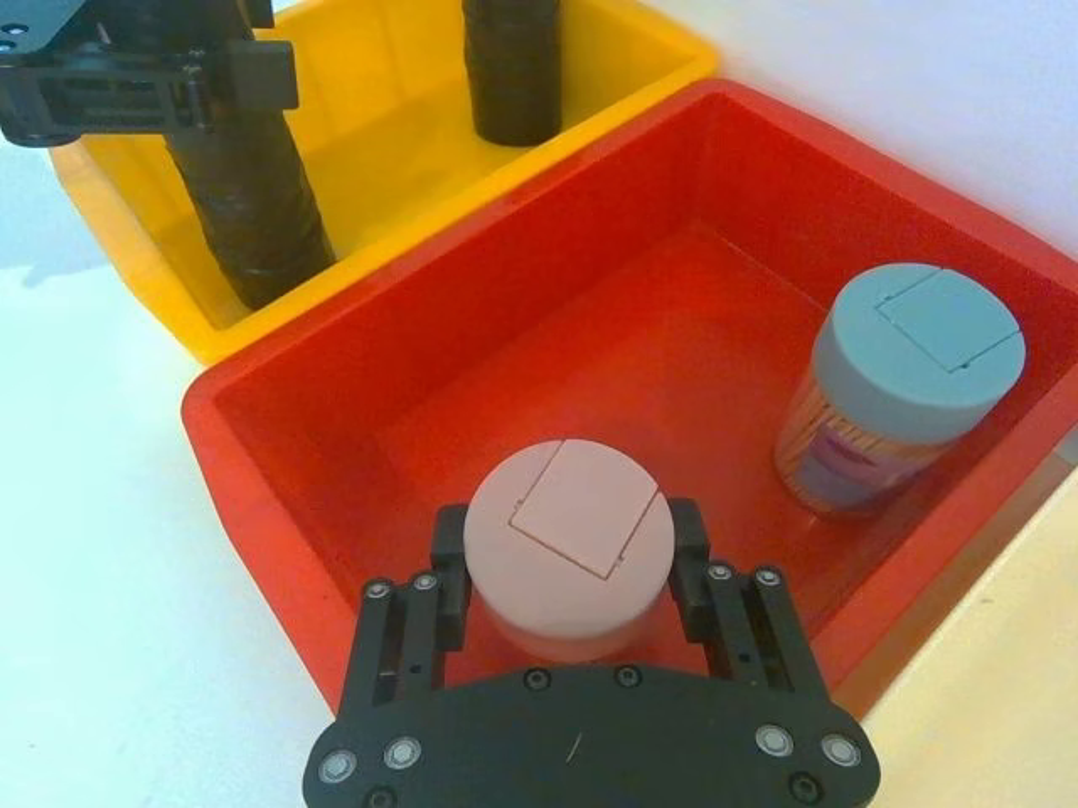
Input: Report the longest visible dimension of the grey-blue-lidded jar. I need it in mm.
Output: ~87 millimetres
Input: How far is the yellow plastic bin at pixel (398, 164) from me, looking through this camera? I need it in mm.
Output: ~355 millimetres
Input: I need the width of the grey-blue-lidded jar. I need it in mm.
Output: ~47 millimetres
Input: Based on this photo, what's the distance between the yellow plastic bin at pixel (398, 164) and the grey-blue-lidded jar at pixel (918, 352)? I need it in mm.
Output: ~278 millimetres
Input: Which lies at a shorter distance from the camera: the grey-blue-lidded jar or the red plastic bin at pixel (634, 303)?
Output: the grey-blue-lidded jar
